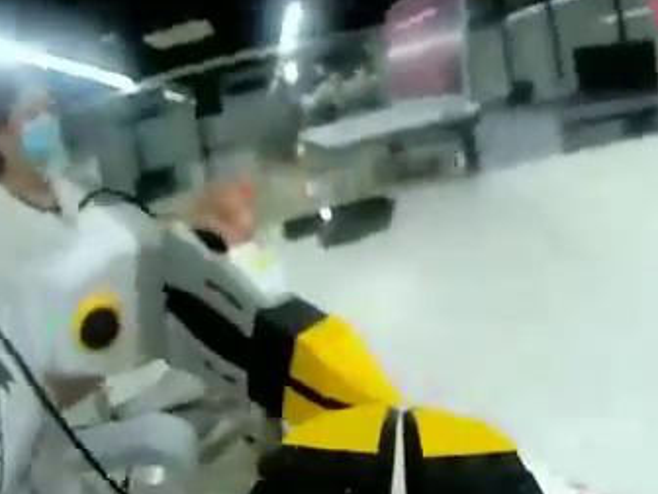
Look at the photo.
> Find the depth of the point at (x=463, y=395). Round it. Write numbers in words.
twenty-two centimetres
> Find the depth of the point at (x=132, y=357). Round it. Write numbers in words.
eighteen centimetres
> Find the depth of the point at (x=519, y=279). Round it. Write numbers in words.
thirty-four centimetres
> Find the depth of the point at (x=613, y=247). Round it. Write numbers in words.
thirty-four centimetres
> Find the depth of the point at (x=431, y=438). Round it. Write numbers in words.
nine centimetres
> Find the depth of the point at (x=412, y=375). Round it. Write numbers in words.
twenty-five centimetres
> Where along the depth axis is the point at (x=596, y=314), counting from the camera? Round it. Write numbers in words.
twenty-five centimetres
